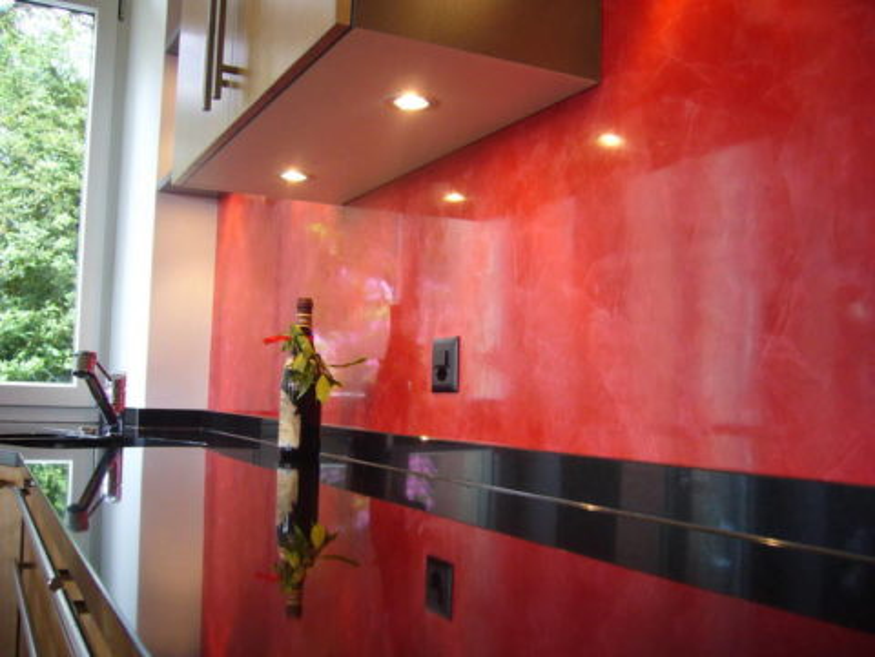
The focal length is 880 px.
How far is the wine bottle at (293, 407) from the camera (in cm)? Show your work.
Endpoints: (306, 297), (297, 457)
Real size: about 31.7 cm
Size in pixels = sqrt((306 - 297)^2 + (457 - 297)^2) = 160 px
Distance from the camera = focal length * real size / size in pixels = 880 * 31.7 / 160 = 174.3 cm
